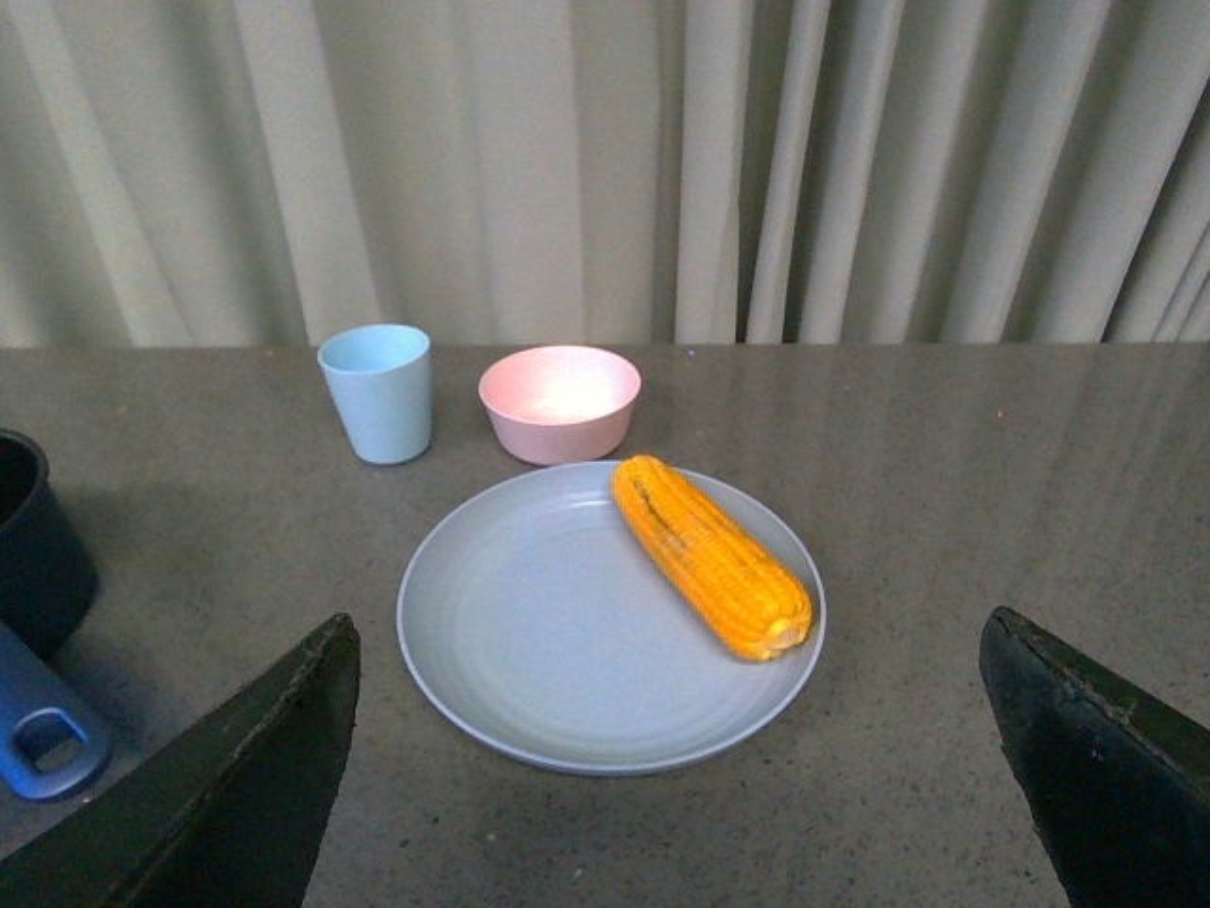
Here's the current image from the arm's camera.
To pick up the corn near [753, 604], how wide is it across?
approximately 4.7 centimetres
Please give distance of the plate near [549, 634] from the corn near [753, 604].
approximately 11.2 centimetres
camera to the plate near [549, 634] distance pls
approximately 40.7 centimetres
